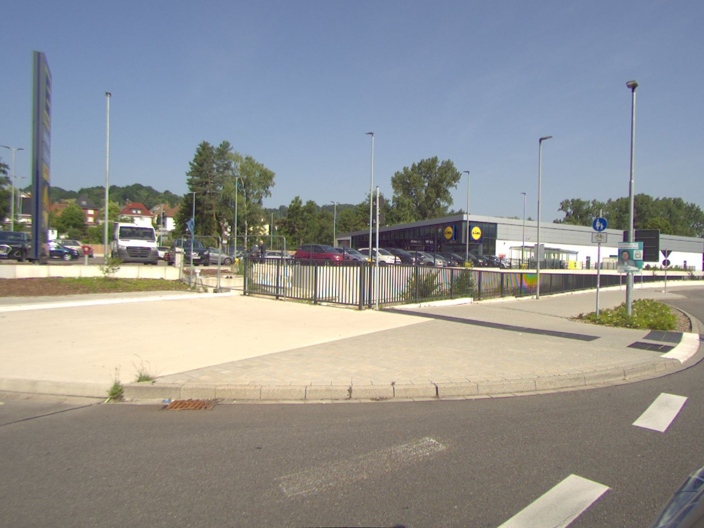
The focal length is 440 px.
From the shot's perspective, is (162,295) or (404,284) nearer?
(162,295)

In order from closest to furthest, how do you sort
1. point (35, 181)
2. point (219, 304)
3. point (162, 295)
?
1. point (219, 304)
2. point (162, 295)
3. point (35, 181)

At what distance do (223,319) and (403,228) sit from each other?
204 feet

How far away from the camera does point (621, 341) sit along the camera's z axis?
8.15 metres

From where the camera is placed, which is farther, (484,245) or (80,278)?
(484,245)

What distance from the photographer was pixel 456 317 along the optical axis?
10.9 meters

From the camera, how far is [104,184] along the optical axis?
2052 cm

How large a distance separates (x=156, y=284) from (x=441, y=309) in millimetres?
11157

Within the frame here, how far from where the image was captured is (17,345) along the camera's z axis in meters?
6.69

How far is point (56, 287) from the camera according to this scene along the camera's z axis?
14731 millimetres

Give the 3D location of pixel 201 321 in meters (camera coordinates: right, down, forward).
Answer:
(-3.18, 1.16, 9.26)

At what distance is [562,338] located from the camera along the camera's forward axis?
8206mm

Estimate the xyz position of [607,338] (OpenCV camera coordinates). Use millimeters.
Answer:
(4964, 1379, 8479)

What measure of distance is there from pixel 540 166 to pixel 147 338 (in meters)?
20.6

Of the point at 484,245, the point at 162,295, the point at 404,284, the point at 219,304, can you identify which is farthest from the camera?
the point at 484,245

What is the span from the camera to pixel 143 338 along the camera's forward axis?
7.45 meters

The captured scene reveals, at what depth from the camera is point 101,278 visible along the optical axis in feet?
55.0

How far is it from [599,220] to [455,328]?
7257 millimetres

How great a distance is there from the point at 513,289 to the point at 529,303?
2591 mm

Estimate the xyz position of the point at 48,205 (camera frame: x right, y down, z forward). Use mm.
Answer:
(-13070, -2412, 18806)

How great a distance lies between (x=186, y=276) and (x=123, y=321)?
9700 mm

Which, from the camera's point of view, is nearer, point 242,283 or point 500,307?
point 500,307

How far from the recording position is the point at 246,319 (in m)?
9.64
